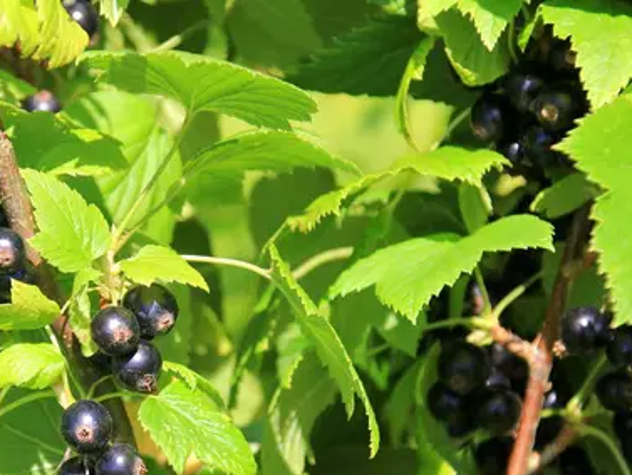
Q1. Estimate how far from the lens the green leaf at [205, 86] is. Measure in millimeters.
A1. The depth is 488 millimeters.

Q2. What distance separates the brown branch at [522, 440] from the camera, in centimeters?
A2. It's 54.7 centimeters away.

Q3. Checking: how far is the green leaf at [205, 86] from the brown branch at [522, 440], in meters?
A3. I get 0.135 meters.

